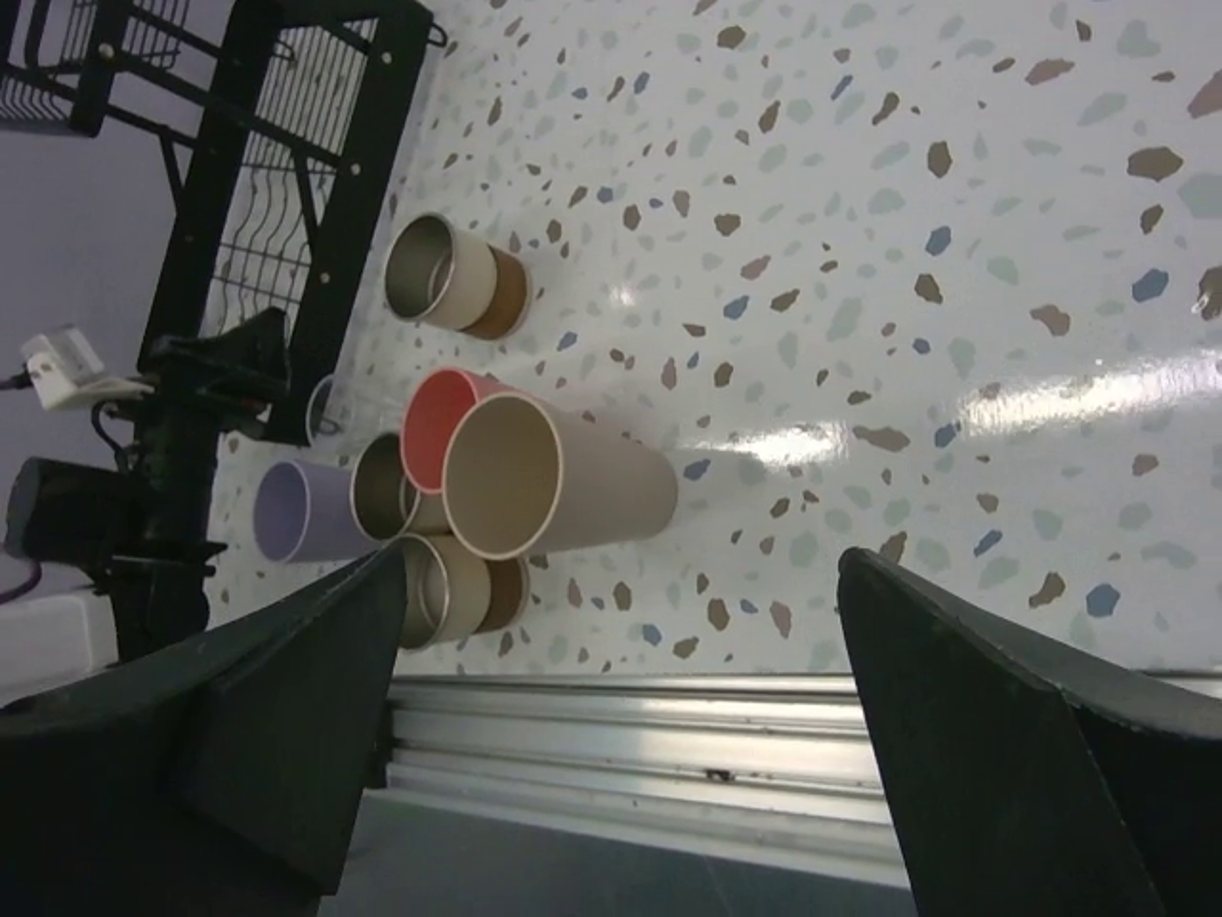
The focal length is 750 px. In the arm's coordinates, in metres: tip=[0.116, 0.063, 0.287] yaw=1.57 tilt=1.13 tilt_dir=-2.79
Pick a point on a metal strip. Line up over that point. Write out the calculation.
Metal strip: at (749, 768)
Going straight down, the gripper lands at: (957, 570)
Gap right in the picture ≈ -0.116 m
Gap up in the picture ≈ -0.112 m
Picture right, in the arm's axes = (cos(yaw), sin(yaw)) = (cos(1.57), sin(1.57)) = (0.001, 1.000)
Picture up, in the arm's axes = (-sin(yaw), cos(yaw)) = (-1.000, 0.001)
Move = gap right · picture right + gap up · picture up = -0.116 · (0.001, 1.000) + (-0.112) · (-1.000, 0.001) = (0.112, -0.116) m
New position = tip + move = (0.116, 0.063) + (0.112, -0.116) = (0.228, -0.053) m
Distance to move = √(0.112² + (-0.116)²) = 0.161 m
Lined up before moving (within 0.02 m)? 0.161 ≥ 0.02, so no
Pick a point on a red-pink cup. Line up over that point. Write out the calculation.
Red-pink cup: at (451, 390)
Going straight down, the gripper lands at: (957, 570)
Gap right in the picture ≈ -0.270 m
Gap up in the picture ≈ 0.111 m
Picture right, in the arm's axes = (cos(yaw), sin(yaw)) = (cos(1.57), sin(1.57)) = (0.001, 1.000)
Picture up, in the arm's axes = (-sin(yaw), cos(yaw)) = (-1.000, 0.001)
Move = gap right · picture right + gap up · picture up = -0.270 · (0.001, 1.000) + 0.111 · (-1.000, 0.001) = (-0.111, -0.270) m
New position = tip + move = (0.116, 0.063) + (-0.111, -0.270) = (0.005, -0.207) m
Distance to move = √((-0.111)² + (-0.270)²) = 0.292 m
Lined up before moving (within 0.02 m)? 0.292 ≥ 0.02, so no
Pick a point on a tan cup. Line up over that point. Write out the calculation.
Tan cup: at (537, 482)
Going straight down, the gripper lands at: (957, 570)
Gap right in the picture ≈ -0.219 m
Gap up in the picture ≈ 0.052 m
Picture right, in the arm's axes = (cos(yaw), sin(yaw)) = (cos(1.57), sin(1.57)) = (0.001, 1.000)
Picture up, in the arm's axes = (-sin(yaw), cos(yaw)) = (-1.000, 0.001)
Move = gap right · picture right + gap up · picture up = -0.219 · (0.001, 1.000) + 0.052 · (-1.000, 0.001) = (-0.052, -0.219) m
New position = tip + move = (0.116, 0.063) + (-0.052, -0.219) = (0.064, -0.156) m
Distance to move = √((-0.052)² + (-0.219)²) = 0.225 m
Lined up before moving (within 0.02 m)? 0.225 ≥ 0.02, so no
